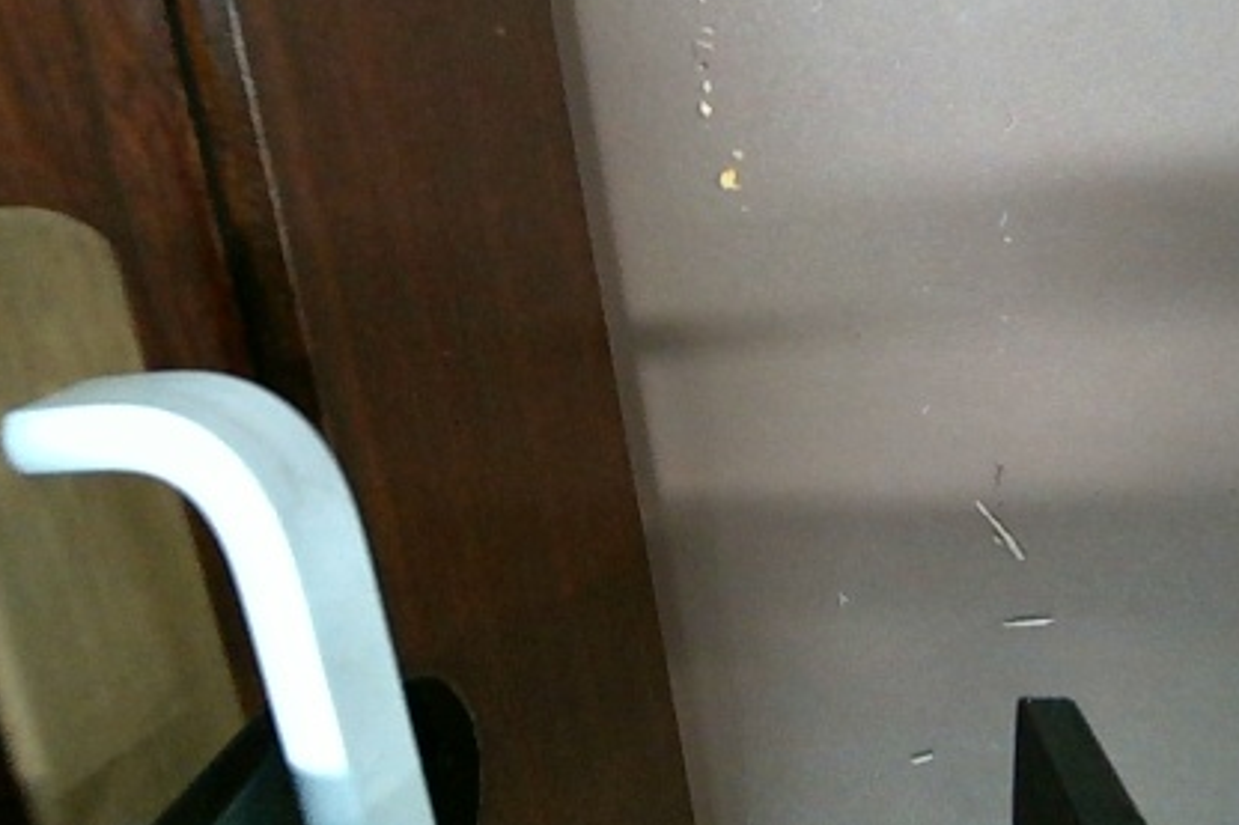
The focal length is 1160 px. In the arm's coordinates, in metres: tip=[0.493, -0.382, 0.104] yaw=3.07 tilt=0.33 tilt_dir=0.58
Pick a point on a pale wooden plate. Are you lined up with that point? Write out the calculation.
Pale wooden plate: pixel (10, 516)
Where the gripper would land: (837, 414)
Error right in the picture ~ -0.061 m
Error up in the picture ~ 0.048 m (as if seen from straight overhead; perspective puts the point's pixel below the landing spot)
Picture right, in the arm's axes = (cos(yaw), sin(yaw)) = (cos(3.07), sin(3.07)) = (-0.997, 0.072)
Picture up, in the arm's axes = (-sin(yaw), cos(yaw)) = (-0.072, -0.997)
Move = error right * picture right + error up * picture up = -0.061 * (-0.997, 0.072) + 0.048 * (-0.072, -0.997) = (0.057, -0.052) m
Goal = tip + move = (0.493, -0.382) + (0.057, -0.052) = (0.550, -0.434) m
Length of the move = sqrt(0.057**2 + (-0.052)**2) = 0.077 m
Lined up (within 0.02 m)? 0.077 >= 0.02, so no
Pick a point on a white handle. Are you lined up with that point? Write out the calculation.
White handle: pixel (311, 659)
Where the gripper would land: (837, 414)
Error right in the picture ~ -0.026 m
Error up in the picture ~ 0.034 m (as if seen from straight overhead; perspective puts the point's pixel below the landing spot)
Picture right, in the arm's axes = (cos(yaw), sin(yaw)) = (cos(3.07), sin(3.07)) = (-0.997, 0.072)
Picture up, in the arm's axes = (-sin(yaw), cos(yaw)) = (-0.072, -0.997)
Move = error right * picture right + error up * picture up = -0.026 * (-0.997, 0.072) + 0.034 * (-0.072, -0.997) = (0.023, -0.036) m
Goal = tip + move = (0.493, -0.382) + (0.023, -0.036) = (0.516, -0.418) m
Length of the move = sqrt(0.023**2 + (-0.036)**2) = 0.043 m
Lined up (within 0.02 m)? 0.043 >= 0.02, so no
